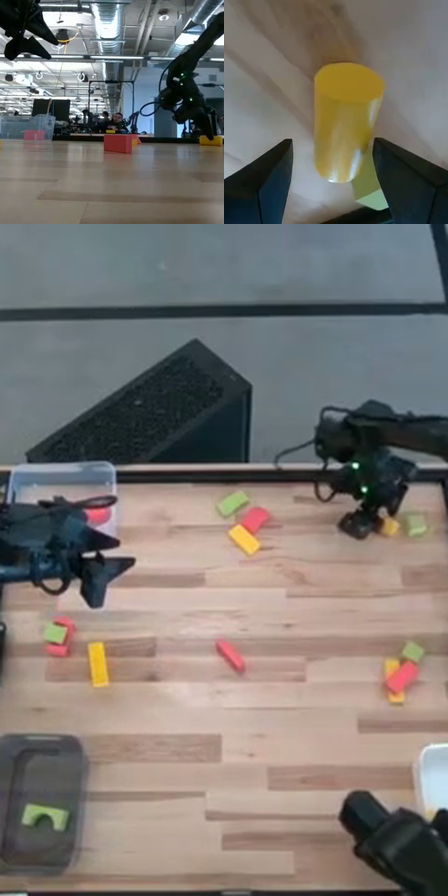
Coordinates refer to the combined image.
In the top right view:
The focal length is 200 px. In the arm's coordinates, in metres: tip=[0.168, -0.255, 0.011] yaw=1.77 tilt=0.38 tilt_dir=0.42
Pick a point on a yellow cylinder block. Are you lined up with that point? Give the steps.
Yellow cylinder block: pixel (346, 124)
Spot straight below the gripper: (333, 148)
Offset right in the picture ≈ 0.002 m
Offset up in the picture ≈ 0.027 m
Picture right, in the arm's axes = (cos(yaw), sin(yaw)) = (cos(1.77), sin(1.77)) = (-0.198, 0.980)
Picture up, in the arm's axes = (-sin(yaw), cos(yaw)) = (-0.980, -0.198)
Move = offset right * picture right + offset up * picture up = 0.002 * (-0.198, 0.980) + 0.027 * (-0.980, -0.198) = (-0.027, -0.003) m
Target = tip + move = (0.168, -0.255) + (-0.027, -0.003) = (0.141, -0.258) m
Distance to move = sqrt((-0.027)^2 + (-0.003)^2) = 0.027 m
Lined up (within 0.02 m)? 0.027 >= 0.02, so no
